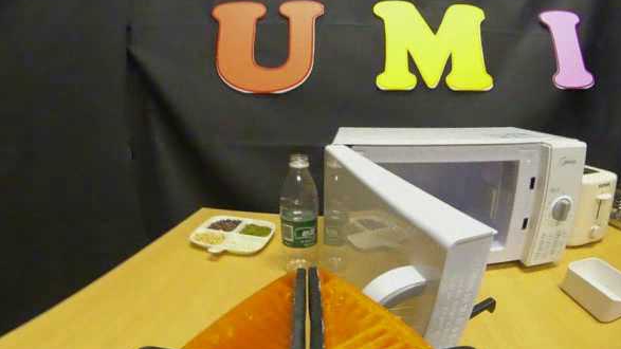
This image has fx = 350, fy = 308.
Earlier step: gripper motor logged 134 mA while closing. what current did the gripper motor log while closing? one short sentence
The gripper motor logged 134 mA while closing.
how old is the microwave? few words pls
Can't tell from the photo.
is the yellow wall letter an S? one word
No
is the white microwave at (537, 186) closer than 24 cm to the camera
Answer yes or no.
no
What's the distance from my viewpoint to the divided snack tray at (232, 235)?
63.3 cm
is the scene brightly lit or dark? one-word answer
Bright
